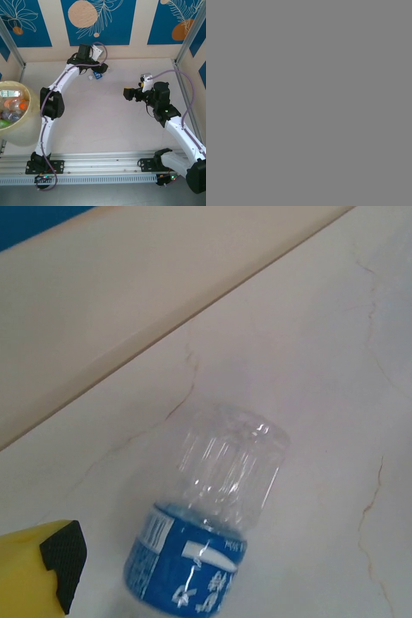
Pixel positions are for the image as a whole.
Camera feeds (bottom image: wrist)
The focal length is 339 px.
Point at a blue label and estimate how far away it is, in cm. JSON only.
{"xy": [215, 528], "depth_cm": 18.7}
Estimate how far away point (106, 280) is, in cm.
23.9
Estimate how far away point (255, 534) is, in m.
0.240
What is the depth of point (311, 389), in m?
0.293
